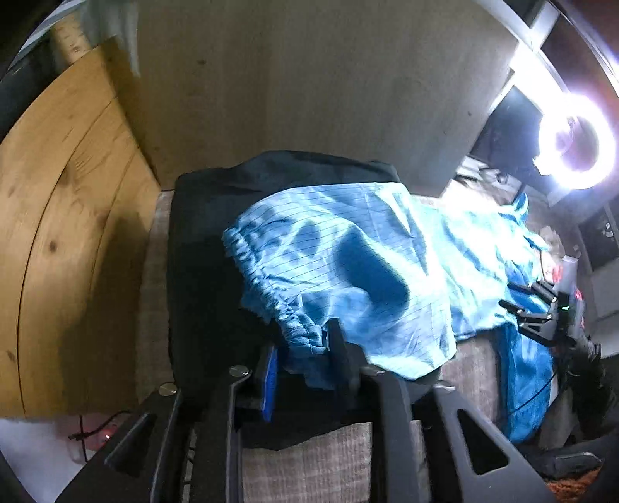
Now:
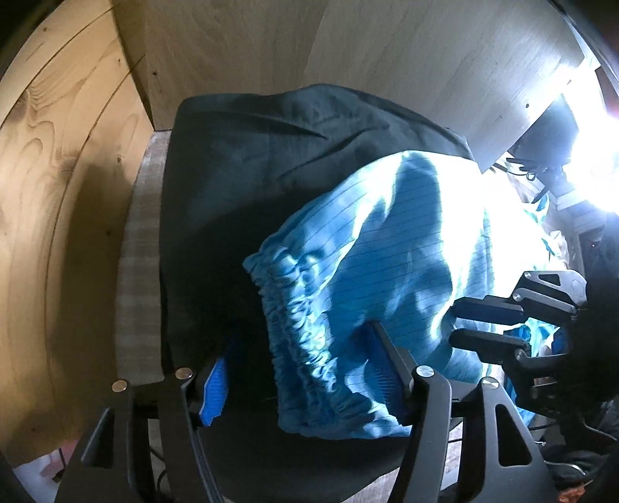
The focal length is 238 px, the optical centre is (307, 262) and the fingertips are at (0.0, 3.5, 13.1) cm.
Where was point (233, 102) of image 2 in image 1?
[210, 174]
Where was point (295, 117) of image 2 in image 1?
[245, 180]
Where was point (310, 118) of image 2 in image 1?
[254, 179]
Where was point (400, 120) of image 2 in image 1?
[326, 166]
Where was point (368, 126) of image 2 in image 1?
[296, 177]
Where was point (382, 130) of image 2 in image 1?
[305, 178]
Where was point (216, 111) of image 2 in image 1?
[199, 184]
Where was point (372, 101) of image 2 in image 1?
[306, 157]
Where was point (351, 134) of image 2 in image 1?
[283, 184]
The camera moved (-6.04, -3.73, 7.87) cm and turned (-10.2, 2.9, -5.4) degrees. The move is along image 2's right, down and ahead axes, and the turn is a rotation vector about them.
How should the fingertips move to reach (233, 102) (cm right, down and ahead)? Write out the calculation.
Match in image 1: (210, 174)
Lens distortion: too large to triangulate
Depth by eye ~ 11.3 cm
Right of the camera ~ -4.4 cm
Down from the camera ~ -9.5 cm
From the fingertips = (right, down, depth) - fingertips = (-4.4, -9.5, 11.3) - (0.0, 3.5, 13.1) = (-4.4, -13.0, -1.8) cm
Between the fingers? no
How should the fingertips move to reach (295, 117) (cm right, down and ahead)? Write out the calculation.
Match in image 1: (245, 180)
Lens distortion: too large to triangulate
Depth by eye ~ 11.5 cm
Right of the camera ~ -0.7 cm
Down from the camera ~ -8.1 cm
From the fingertips = (right, down, depth) - fingertips = (-0.7, -8.1, 11.5) - (0.0, 3.5, 13.1) = (-0.7, -11.6, -1.6) cm
Between the fingers? no
